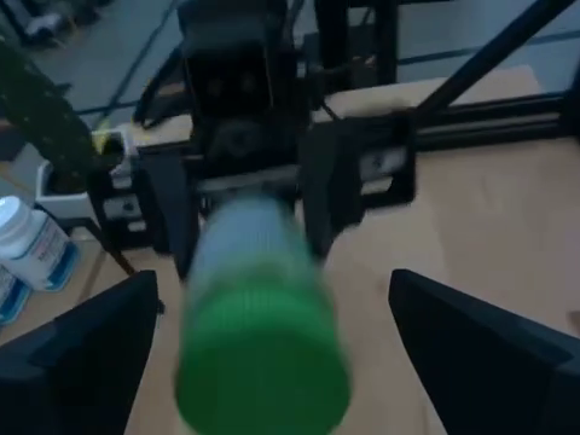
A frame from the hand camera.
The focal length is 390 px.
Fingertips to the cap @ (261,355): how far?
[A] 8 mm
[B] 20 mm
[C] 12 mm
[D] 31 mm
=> [D]
